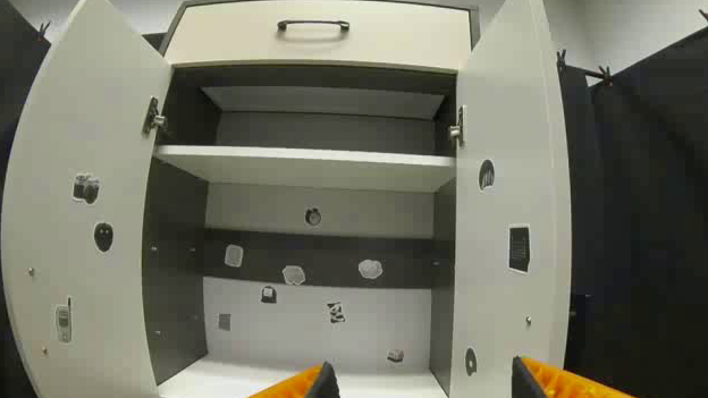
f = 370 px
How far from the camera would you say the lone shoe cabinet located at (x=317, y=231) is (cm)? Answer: 73.3
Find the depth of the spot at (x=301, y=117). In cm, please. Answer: 78.3
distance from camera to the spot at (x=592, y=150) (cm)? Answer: 98.8
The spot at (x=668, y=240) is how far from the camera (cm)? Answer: 74.8
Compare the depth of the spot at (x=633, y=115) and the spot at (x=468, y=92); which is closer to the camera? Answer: spot at (x=468, y=92)
